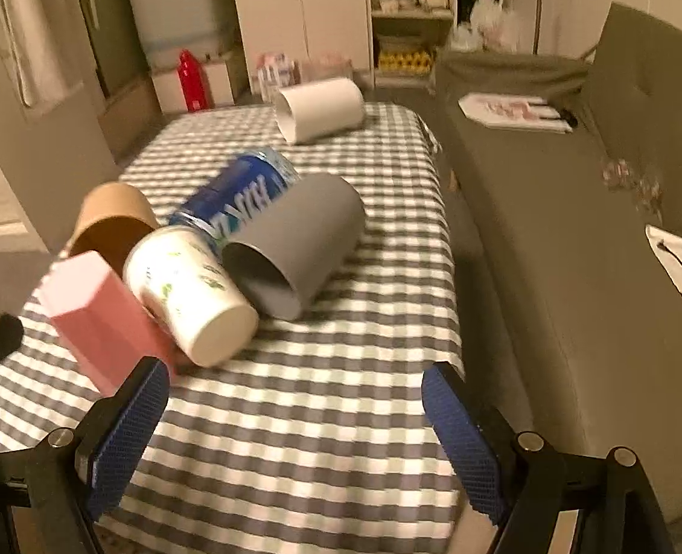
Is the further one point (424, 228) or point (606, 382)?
point (606, 382)

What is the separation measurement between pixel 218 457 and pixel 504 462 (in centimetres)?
18.2

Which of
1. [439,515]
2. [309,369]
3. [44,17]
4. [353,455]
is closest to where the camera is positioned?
[439,515]

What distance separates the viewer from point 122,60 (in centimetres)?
147.7

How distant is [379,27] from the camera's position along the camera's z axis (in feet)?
5.864

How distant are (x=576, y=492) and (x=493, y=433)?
0.090ft

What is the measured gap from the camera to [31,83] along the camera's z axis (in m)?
0.847

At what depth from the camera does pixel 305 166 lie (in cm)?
41.5

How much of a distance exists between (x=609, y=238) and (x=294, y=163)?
0.635 meters

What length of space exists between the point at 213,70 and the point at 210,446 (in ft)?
6.687

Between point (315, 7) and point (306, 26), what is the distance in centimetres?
12.5

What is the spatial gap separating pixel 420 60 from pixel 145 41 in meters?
1.572

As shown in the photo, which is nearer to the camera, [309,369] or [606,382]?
[309,369]

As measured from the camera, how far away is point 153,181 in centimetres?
41.5

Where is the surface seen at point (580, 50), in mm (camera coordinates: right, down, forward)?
(982, -856, 1035)

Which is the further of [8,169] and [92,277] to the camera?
[8,169]

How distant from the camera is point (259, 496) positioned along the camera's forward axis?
183 mm

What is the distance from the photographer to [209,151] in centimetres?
45.8

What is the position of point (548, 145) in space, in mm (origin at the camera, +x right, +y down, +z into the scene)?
(565, -338, 841)

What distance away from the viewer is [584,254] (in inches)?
23.00

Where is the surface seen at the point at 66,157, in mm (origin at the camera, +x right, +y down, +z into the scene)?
(-1098, -483, 1148)

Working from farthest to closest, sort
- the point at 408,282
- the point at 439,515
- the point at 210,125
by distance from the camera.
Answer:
the point at 210,125
the point at 408,282
the point at 439,515

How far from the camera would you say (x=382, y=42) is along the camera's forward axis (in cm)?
178.3
